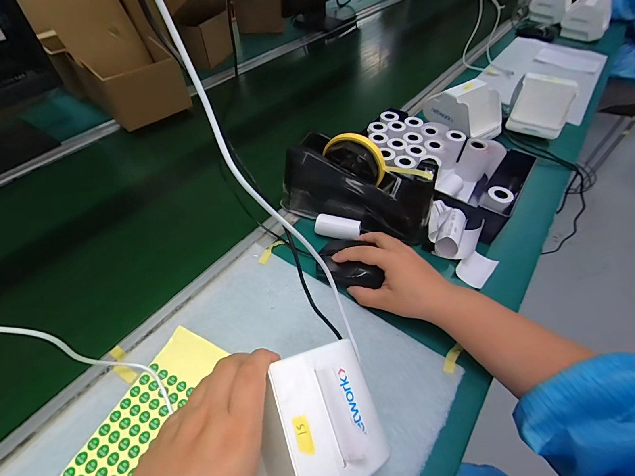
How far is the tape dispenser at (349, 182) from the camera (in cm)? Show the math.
Edges: (284, 170), (432, 200)
Actual size ≈ 20.7 cm
Size in the image = √((432 - 284)² + (200 - 170)²) = 151 px
Focal length ≈ 310 px
Distance from the camera = focal length · actual size / size in the image = 310 · 20.7 / 151 = 42.5 cm
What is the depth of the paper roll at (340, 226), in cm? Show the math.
Edges: (315, 223), (360, 232)
Actual size ≈ 6.4 cm
Size in the image = √((360 - 315)² + (232 - 223)²) = 46 px
Distance from the camera = focal length · actual size / size in the image = 310 · 6.4 / 46 = 43.1 cm
